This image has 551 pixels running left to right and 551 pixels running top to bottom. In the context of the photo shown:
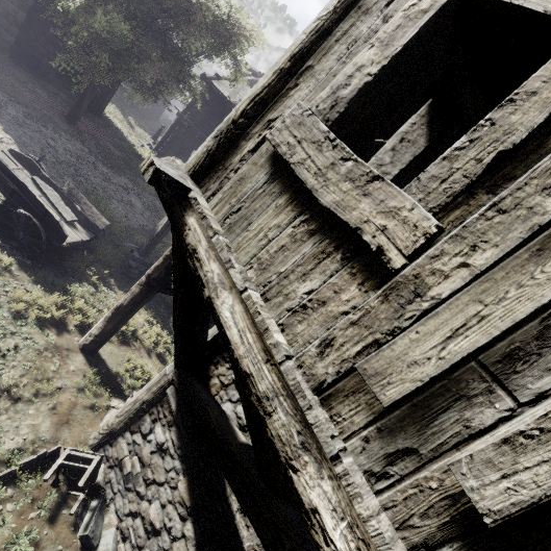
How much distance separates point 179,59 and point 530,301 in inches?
761

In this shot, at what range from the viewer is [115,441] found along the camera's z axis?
5536 mm

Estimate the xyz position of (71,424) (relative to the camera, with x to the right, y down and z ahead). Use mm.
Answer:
(-3717, 2717, 5834)

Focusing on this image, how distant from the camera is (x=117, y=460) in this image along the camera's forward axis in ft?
17.6

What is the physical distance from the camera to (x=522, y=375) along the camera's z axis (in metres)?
1.25

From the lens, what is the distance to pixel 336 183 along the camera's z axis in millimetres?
1896

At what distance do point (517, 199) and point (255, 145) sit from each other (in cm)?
168

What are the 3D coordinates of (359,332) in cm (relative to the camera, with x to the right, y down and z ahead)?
(40, 28, 158)

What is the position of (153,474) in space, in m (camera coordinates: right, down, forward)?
(-1.87, 3.05, 4.88)

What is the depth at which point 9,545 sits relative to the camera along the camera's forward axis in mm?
3966

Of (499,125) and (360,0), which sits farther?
(360,0)

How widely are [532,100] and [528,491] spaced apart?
61.2 inches

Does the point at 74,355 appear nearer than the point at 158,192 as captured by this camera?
No

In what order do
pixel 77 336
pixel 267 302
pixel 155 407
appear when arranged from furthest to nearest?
pixel 77 336 → pixel 155 407 → pixel 267 302

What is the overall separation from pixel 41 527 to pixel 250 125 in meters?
5.88

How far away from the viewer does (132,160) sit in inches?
801

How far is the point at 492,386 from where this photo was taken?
128 cm

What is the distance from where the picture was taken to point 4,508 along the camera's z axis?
13.9 ft

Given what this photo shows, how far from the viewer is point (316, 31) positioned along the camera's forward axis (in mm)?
2381

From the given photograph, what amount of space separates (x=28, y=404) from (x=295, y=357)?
603 cm

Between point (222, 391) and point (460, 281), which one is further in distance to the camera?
point (222, 391)

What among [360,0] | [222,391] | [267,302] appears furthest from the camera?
[222,391]

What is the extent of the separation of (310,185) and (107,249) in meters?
10.2
